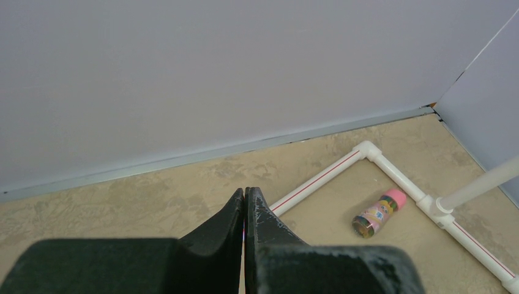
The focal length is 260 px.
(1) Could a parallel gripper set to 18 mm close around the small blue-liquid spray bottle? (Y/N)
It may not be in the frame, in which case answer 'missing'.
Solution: missing
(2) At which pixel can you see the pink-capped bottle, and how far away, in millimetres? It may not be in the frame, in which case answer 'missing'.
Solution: (378, 214), 487 mm
